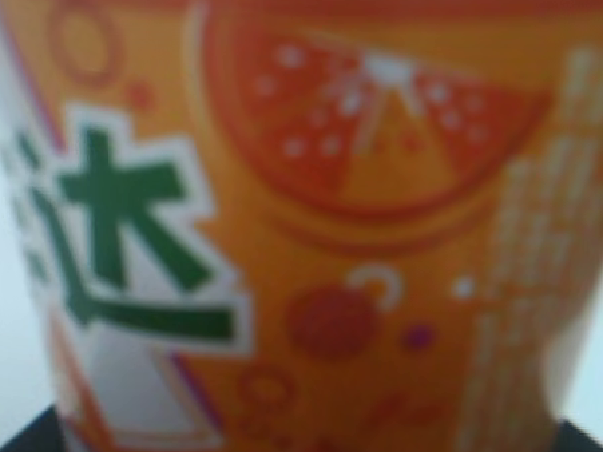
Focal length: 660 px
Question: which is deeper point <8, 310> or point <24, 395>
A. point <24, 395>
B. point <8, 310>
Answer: B

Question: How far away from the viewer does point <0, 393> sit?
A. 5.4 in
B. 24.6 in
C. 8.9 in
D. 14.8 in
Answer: C

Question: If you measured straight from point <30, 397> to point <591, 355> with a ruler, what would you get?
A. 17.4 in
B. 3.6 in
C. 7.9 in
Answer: C

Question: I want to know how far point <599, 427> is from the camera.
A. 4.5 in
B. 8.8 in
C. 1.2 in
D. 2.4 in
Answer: B

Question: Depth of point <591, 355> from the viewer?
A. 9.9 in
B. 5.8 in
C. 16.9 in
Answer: A

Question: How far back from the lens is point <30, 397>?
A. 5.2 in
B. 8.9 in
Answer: B

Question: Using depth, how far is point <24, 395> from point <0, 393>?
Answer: 0.3 in

